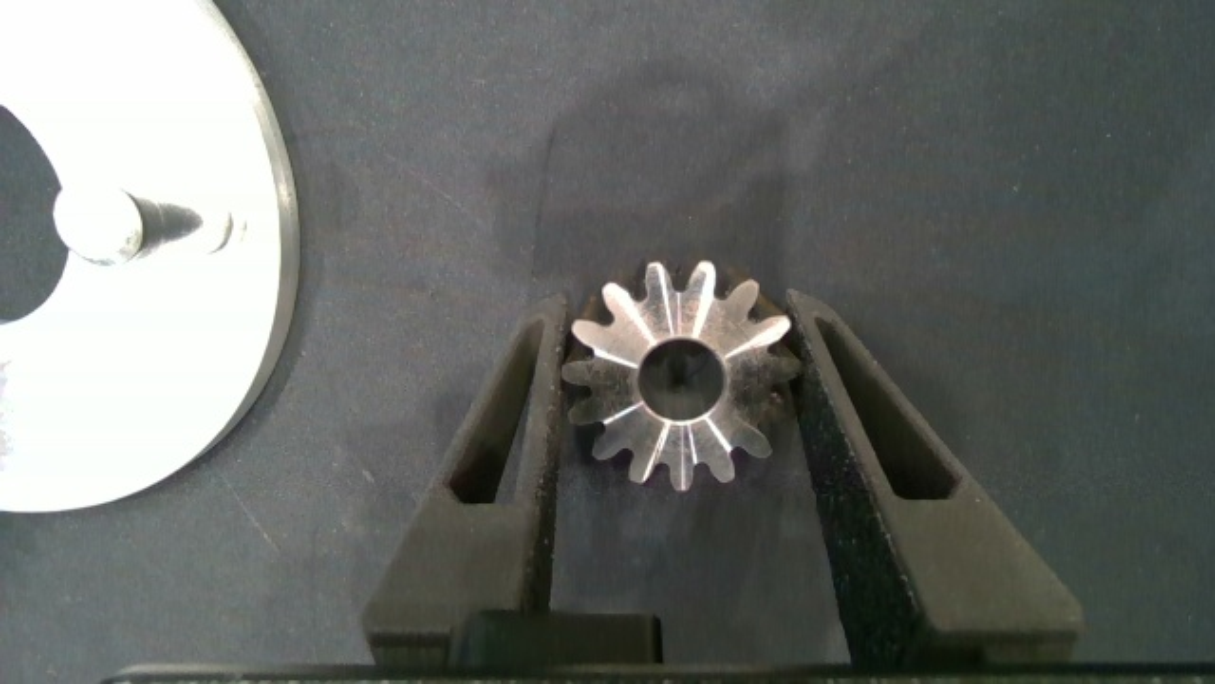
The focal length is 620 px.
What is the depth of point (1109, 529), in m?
0.133
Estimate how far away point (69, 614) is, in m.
0.156
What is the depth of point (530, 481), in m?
0.078
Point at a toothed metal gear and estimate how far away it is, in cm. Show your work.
Location: (665, 325)
Edge pixels: (640, 481), (713, 267)
Span in pixels = sqrt((713 - 640)**2 + (481 - 267)**2) = 226 px
Physical span ~ 4.2 cm
Depth = focal length * physical span / span in pixels = 620 * 4.2 / 226 = 11.5 cm
